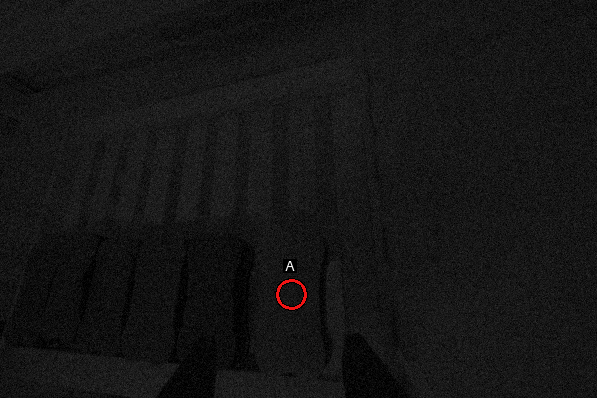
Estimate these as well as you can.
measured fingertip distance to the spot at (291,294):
5 cm
